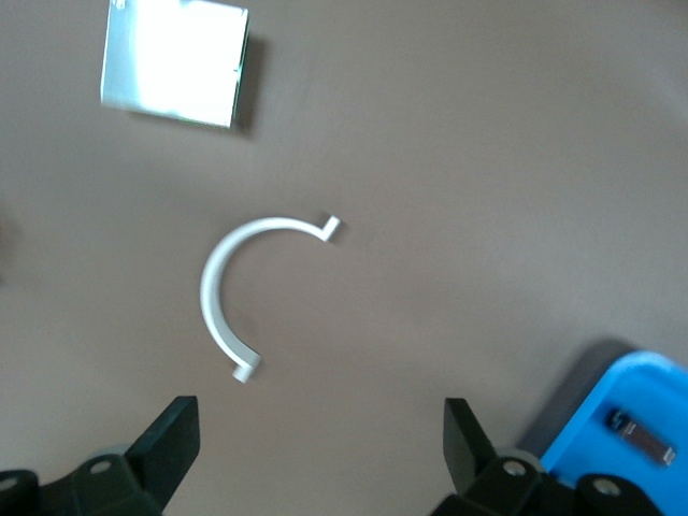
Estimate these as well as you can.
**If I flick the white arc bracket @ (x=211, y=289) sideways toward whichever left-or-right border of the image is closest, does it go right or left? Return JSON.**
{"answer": "left"}

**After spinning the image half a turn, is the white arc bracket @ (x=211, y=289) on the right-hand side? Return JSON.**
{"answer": "yes"}

